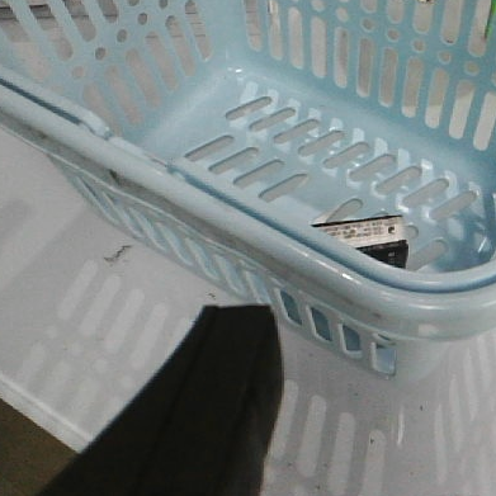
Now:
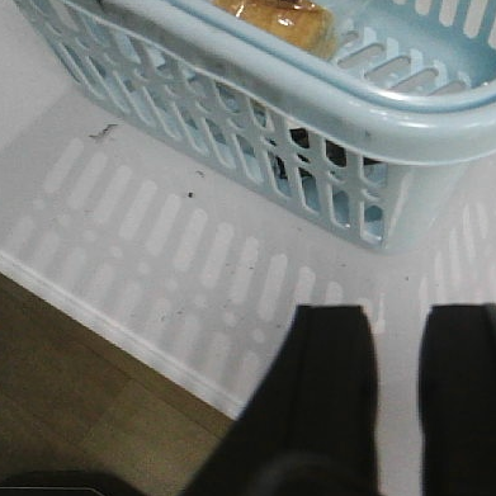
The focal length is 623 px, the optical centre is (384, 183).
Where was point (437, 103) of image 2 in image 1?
[447, 281]
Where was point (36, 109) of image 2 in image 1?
[52, 231]
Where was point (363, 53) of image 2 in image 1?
[374, 165]
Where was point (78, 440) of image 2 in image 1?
out of view
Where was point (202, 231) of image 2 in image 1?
hidden
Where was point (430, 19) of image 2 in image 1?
[440, 132]
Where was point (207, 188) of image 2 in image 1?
hidden
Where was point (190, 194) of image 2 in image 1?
hidden
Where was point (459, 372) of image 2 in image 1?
on the gripper
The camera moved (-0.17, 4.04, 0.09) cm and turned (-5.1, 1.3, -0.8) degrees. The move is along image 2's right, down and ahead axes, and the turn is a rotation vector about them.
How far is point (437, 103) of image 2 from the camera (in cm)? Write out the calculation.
Same point in image 1: (447, 281)
Lens distortion: small
With the camera's turn undone = (447, 281) rotated by (5.1, -1.3, 0.8) degrees = (431, 225)
Disparity in y = 225 − 103 = 122 px
Pixels from centre = 225 − 183 = 42 px
Depth = (focal length × move down − pixels from centre × move ahead) / disparity = (623 × 4.04 − 42 × 0.09) / 122 = (2516.92 − 3.78) / 122 = 2513.14 / 122 = 20.6 cm
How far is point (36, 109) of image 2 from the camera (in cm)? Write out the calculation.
Same point in image 1: (52, 231)
Lens distortion: small
With the camera's turn undone = (52, 231) rotated by (5.1, -1.3, 0.8) degrees = (34, 171)
Disparity in y = 171 − 109 = 62 px
Pixels from centre = 171 − 183 = -12 px
Depth = (focal length × move down − pixels from centre × move ahead) / disparity = (623 × 4.04 − (-12) × 0.09) / 62 = (2516.92 − (-1.08)) / 62 = 2518 / 62 = 40.6 cm
